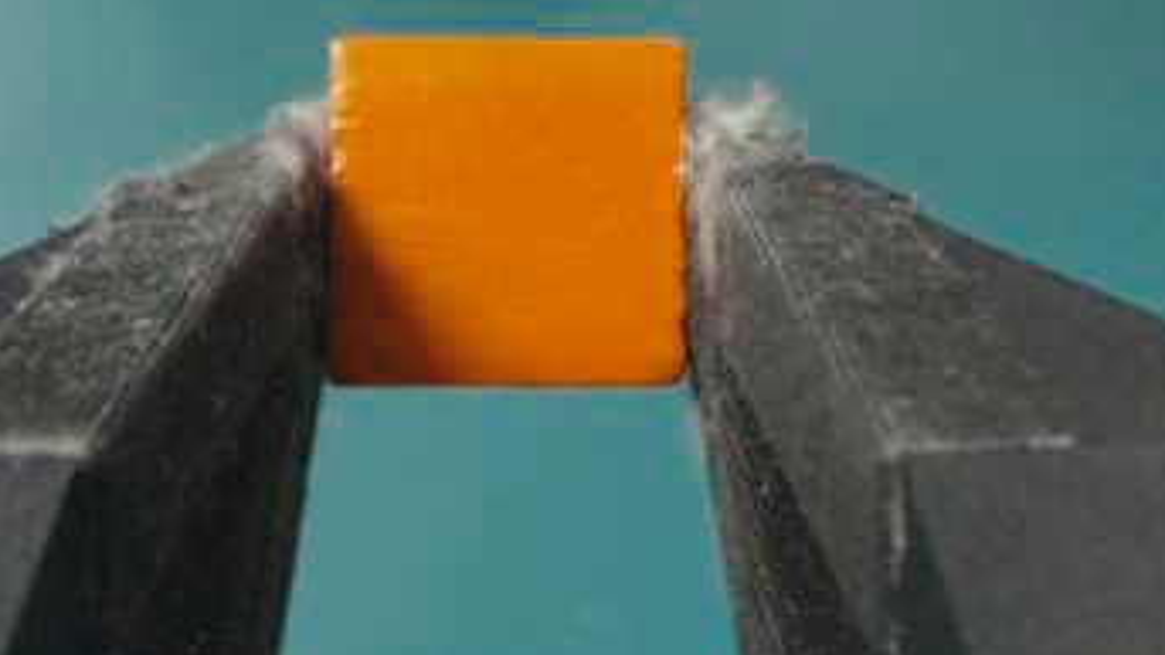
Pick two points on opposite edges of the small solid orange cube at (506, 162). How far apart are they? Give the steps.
Actual size ≈ 2.5 cm
Endpoints: (506, 39), (506, 385)
Size in pixels = 385 − 39 = 346 px
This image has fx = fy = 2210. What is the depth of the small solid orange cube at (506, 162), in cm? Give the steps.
Distance from the camera = focal length × actual size ÷ size in pixels = 2210 × 2.5 ÷ 346 = 16.0 cm
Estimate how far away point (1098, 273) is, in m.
0.34
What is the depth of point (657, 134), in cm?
15.6
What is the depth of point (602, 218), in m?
0.16
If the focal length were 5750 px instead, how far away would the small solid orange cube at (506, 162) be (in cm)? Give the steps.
Distance from the camera = focal length × actual size ÷ size in pixels = 5750 × 2.5 ÷ 346 = 41.5 cm
